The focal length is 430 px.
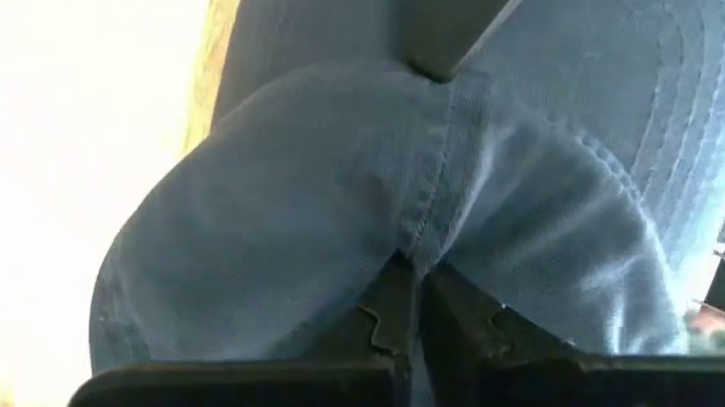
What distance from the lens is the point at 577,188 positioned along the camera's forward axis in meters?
0.10

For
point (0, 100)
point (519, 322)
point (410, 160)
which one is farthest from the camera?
point (0, 100)

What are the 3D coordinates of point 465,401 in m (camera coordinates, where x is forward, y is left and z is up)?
(0.066, -0.016, -0.031)

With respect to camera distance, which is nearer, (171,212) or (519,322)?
(519,322)

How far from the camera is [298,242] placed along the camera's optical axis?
0.10 meters

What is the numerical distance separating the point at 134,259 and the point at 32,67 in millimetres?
232

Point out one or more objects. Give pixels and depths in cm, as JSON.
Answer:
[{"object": "crown", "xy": [410, 243], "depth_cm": 9.6}]

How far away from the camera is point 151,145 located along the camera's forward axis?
0.32 m

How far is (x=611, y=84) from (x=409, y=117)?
5.1 cm

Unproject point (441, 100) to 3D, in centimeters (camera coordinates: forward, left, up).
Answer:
(9.1, -1.7, 2.2)

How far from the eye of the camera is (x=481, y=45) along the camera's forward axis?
84 mm

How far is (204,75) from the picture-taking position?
0.32m

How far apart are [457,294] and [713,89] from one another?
0.09 metres

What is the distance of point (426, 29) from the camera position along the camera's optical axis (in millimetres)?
85

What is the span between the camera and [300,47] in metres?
0.10

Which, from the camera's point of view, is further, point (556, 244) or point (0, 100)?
point (0, 100)

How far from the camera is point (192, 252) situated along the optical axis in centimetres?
10.6

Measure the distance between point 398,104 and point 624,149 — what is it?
0.194 feet
